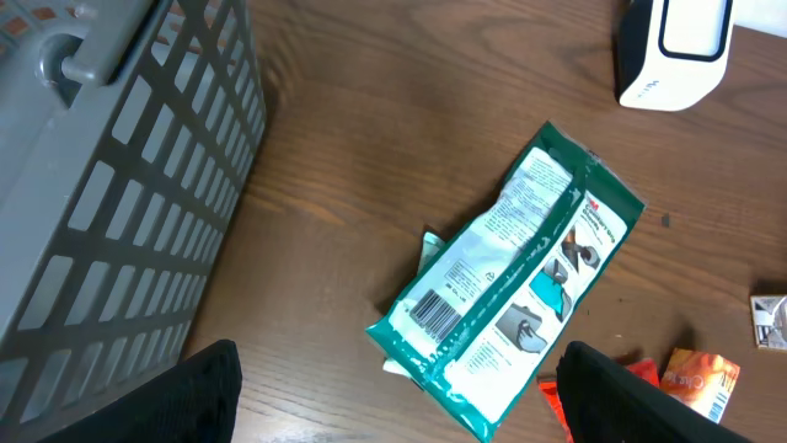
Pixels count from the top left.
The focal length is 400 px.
**Question:** Which direction, right or left, is a sideways-moving arm going if it passes over the orange packet at <701, 375> before the barcode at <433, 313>?
**Answer:** left

**Question:** From the camera, which is not to the right of the other, the barcode or the orange packet at <701, 375>?
**Answer:** the barcode

